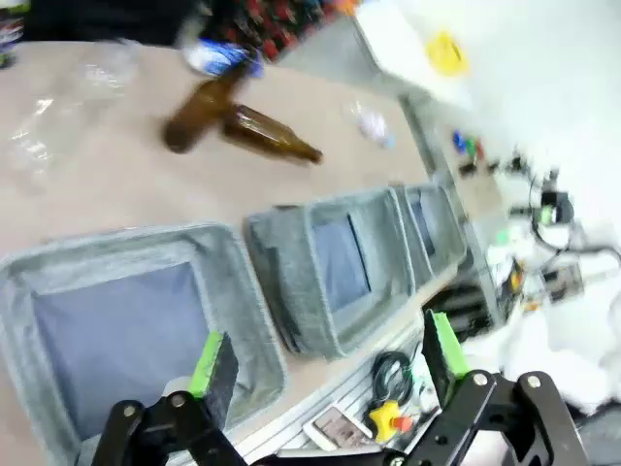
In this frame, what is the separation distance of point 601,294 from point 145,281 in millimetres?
3243

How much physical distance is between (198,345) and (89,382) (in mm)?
146

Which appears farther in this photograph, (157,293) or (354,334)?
(354,334)

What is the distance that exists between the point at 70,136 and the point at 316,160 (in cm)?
42.4

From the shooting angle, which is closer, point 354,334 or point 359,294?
point 354,334

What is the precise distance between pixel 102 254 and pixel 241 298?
0.174m

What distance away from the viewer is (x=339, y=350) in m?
0.451

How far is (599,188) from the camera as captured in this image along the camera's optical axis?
2.466 m

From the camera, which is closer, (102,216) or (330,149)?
(102,216)

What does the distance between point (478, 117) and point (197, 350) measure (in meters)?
3.409

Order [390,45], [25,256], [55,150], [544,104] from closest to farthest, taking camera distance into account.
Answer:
[25,256], [55,150], [390,45], [544,104]

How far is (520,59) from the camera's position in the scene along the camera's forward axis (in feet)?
8.327

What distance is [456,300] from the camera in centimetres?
238.0

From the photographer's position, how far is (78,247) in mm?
272

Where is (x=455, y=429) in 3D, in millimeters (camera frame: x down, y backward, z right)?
(47, -73, 36)

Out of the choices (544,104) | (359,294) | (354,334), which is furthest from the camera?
(544,104)

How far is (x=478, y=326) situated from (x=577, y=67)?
8.377 feet

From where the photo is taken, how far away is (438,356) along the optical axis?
0.389ft

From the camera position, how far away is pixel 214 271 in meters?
0.435

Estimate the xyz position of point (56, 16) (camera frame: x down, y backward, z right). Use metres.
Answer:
(-0.329, -0.341, -0.377)

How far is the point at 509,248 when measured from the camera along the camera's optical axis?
195.2cm

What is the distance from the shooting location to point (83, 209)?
34.7 centimetres

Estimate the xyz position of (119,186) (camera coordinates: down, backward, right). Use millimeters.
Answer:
(-64, -387, -237)
